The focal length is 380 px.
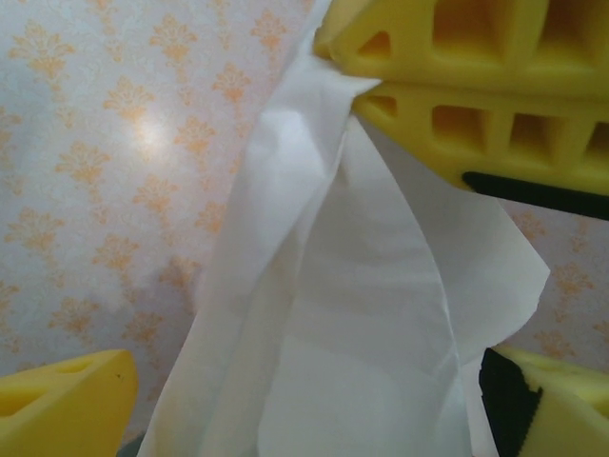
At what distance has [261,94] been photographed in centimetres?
55.5

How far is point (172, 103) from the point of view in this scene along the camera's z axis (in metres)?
0.484

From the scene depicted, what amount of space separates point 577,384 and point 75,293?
1.751 ft

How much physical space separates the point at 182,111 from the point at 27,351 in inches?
14.17

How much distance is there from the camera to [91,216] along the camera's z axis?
1.522 feet

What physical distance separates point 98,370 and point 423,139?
0.273 feet

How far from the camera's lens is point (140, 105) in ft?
1.512

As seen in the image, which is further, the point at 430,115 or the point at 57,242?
the point at 57,242

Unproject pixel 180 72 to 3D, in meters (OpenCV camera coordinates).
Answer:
(-0.154, -0.201, 0.478)

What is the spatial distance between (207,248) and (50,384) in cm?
51.0

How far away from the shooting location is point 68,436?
0.235 ft

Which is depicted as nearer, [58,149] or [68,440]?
[68,440]

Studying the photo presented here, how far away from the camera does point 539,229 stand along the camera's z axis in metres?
0.549

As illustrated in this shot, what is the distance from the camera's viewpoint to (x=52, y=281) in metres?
0.458

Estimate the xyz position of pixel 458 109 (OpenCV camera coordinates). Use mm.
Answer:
(30, -23, 72)

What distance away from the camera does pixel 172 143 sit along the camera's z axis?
0.498 meters

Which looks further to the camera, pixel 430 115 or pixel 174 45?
pixel 174 45
